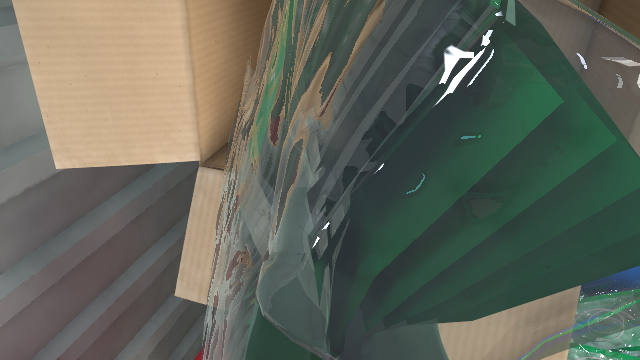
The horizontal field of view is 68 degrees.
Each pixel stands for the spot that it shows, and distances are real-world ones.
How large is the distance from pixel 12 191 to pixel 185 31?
49.6 cm

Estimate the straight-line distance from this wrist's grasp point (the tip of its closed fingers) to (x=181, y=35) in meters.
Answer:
0.34

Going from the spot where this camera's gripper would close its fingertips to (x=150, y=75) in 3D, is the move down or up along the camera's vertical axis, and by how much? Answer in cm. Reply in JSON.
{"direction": "up", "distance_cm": 10.3}

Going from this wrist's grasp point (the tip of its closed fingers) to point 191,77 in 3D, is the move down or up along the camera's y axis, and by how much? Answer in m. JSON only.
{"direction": "up", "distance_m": 0.103}

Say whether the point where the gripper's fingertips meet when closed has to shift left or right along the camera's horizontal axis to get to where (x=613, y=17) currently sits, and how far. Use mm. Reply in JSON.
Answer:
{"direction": "right", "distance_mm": 276}

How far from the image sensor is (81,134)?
45.3cm

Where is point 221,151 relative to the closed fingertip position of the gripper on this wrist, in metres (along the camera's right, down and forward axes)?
(-0.113, -0.037, 0.376)

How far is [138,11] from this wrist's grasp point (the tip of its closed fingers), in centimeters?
34.7

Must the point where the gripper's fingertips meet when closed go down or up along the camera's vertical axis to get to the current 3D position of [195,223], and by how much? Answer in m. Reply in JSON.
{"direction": "down", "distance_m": 0.039}

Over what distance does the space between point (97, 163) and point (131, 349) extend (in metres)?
0.85

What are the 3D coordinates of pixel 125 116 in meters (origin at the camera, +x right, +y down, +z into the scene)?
(-0.186, -0.061, 0.453)

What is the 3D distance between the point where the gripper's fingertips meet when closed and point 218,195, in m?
0.35

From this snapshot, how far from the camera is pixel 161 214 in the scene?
3.908 ft

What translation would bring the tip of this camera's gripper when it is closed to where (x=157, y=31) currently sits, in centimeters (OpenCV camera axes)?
(-14.9, -13.9, 27.7)

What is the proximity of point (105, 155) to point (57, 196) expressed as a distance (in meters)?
0.47

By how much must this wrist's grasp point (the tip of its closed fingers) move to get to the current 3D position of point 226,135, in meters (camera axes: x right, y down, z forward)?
(-0.110, -0.056, 0.391)

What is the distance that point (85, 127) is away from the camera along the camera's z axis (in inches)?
17.72

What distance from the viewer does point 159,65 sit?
0.44 meters
